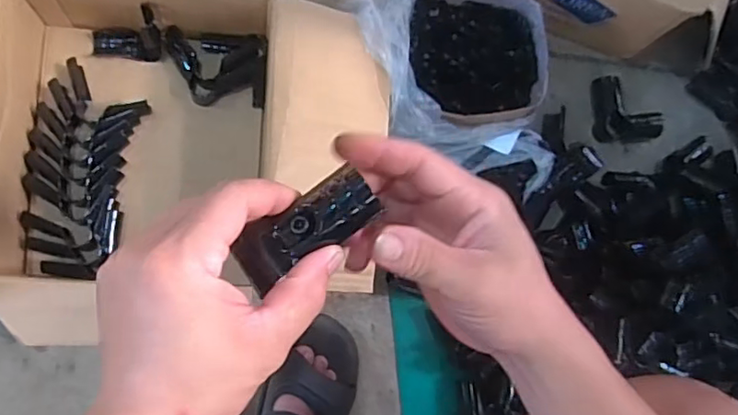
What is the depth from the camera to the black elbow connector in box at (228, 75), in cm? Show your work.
Edges: (163, 44), (267, 44)
Physical span across the line of sight ≈ 12.5 cm
Span in pixels = 267 - 163 = 104 px
Focal length ≈ 580 px
Distance from the camera = focal length × physical span / span in pixels = 580 × 12.5 / 104 = 69.7 cm
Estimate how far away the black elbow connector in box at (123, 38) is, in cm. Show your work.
Edges: (92, 34), (162, 34)
Physical span across the line of sight ≈ 8.1 cm
Span in pixels = 162 - 92 = 70 px
Distance from the camera = focal length × physical span / span in pixels = 580 × 8.1 / 70 = 67.1 cm
